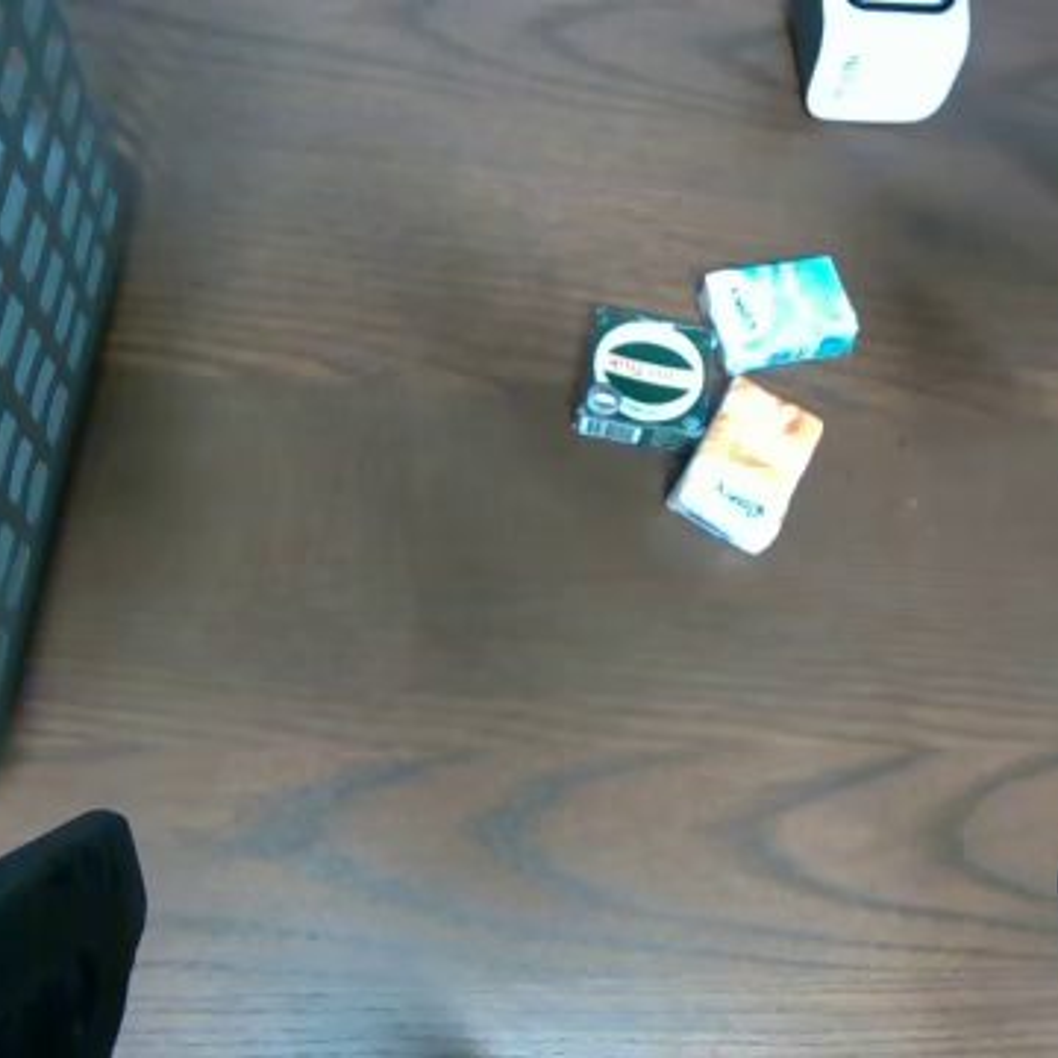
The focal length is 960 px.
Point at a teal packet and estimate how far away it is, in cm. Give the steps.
Position in the image: (642, 409)
Edges: (638, 446), (661, 319)
Span in the image = √((661 − 638)² + (446 − 319)²) = 129 px
Real span ≈ 6.7 cm
Depth = focal length × real span ÷ span in the image = 960 × 6.7 ÷ 129 = 49.9 cm
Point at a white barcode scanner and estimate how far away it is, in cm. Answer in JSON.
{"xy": [877, 45], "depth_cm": 53.7}
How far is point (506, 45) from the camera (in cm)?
56.9
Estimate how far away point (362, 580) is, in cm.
44.8
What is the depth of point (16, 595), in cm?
38.9
